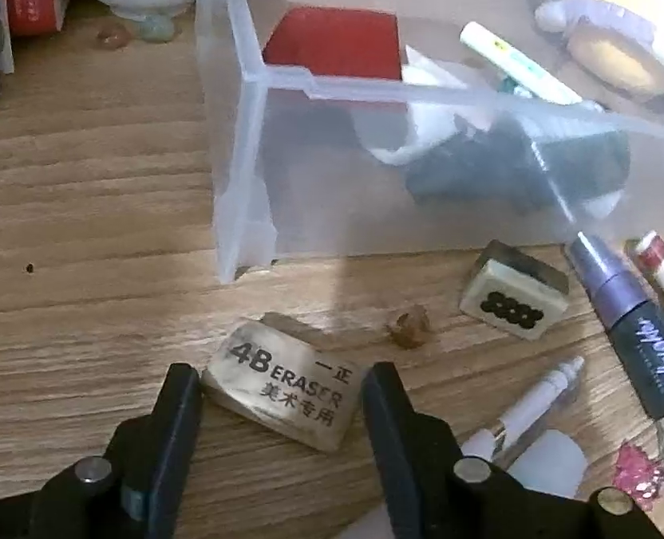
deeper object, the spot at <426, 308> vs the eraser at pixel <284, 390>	The spot at <426, 308>.
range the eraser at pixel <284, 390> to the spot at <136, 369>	4.5 centimetres.
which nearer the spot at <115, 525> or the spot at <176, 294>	The spot at <115, 525>.
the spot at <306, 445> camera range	13.3 centimetres.
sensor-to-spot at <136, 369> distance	13.3 centimetres.
